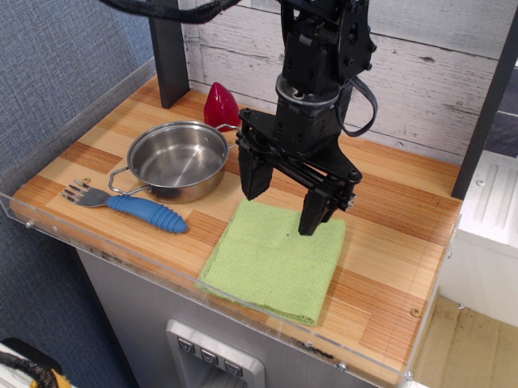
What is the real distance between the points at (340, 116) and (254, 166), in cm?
7.3
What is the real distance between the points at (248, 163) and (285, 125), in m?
0.05
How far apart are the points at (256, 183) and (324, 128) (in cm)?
8.0
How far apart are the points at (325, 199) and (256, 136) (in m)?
0.07
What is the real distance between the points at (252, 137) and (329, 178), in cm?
6.7
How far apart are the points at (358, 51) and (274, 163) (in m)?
0.10
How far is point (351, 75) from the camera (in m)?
0.29
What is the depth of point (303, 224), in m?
0.35
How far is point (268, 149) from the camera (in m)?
0.36
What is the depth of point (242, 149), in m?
0.36
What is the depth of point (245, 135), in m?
0.37
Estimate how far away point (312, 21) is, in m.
0.29
